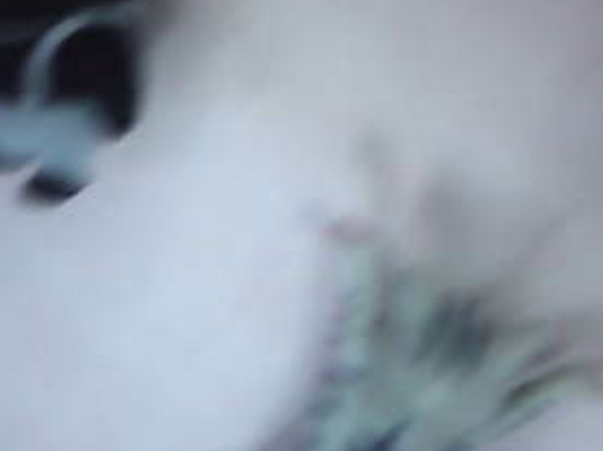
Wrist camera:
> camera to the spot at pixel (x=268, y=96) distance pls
14.8 cm
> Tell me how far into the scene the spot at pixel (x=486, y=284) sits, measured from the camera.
14.2 cm
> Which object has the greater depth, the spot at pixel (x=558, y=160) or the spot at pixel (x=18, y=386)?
the spot at pixel (x=18, y=386)
